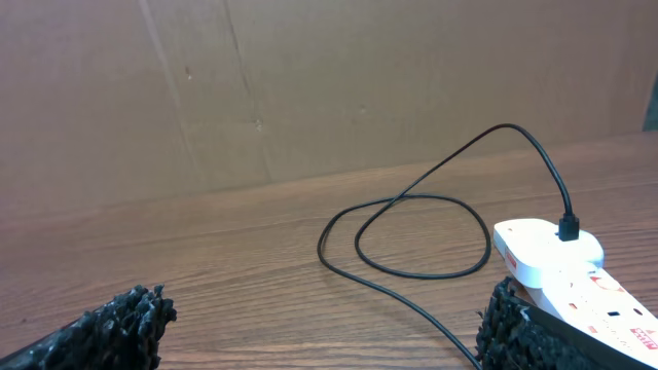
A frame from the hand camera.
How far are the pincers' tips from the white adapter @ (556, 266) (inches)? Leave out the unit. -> 10.3
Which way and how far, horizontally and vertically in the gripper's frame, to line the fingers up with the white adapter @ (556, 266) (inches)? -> 7.4 right, 4.1 down
